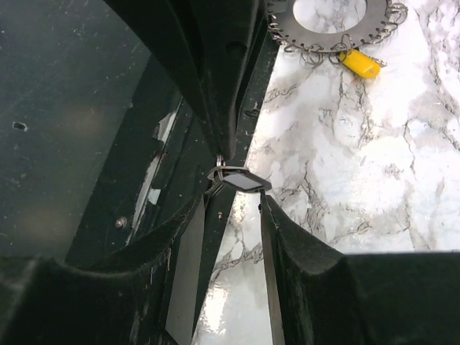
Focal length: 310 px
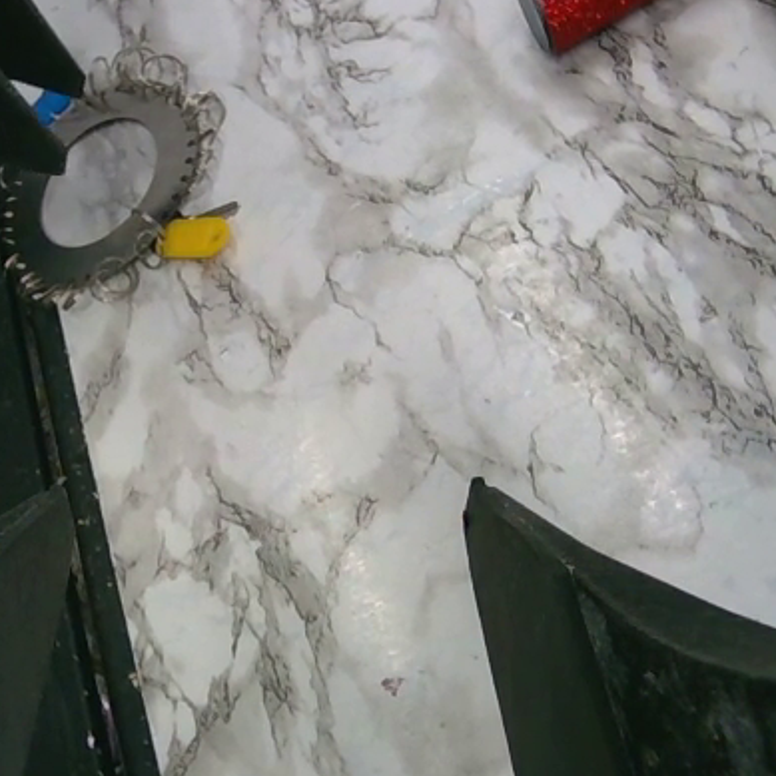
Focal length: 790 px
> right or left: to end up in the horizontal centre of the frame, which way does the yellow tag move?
right
